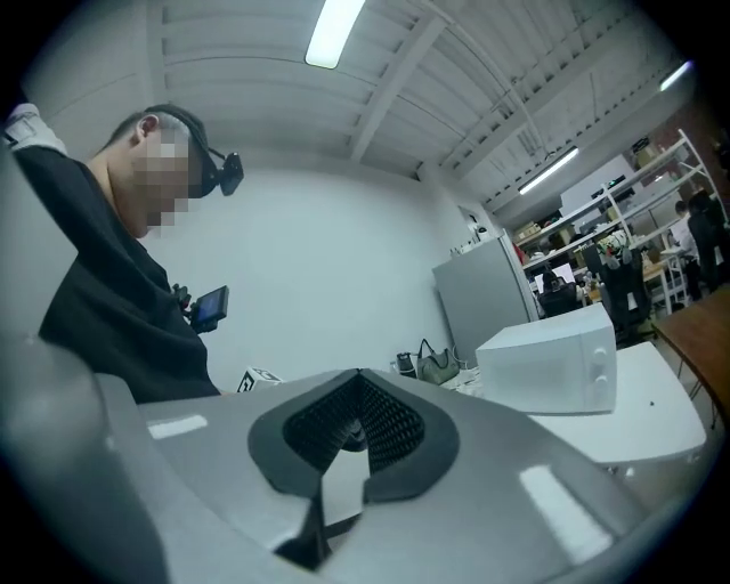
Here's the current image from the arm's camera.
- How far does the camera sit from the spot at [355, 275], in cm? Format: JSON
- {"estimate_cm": 103.9}
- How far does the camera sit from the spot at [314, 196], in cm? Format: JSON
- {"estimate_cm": 112.0}
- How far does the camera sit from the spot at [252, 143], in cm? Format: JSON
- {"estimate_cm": 104.9}
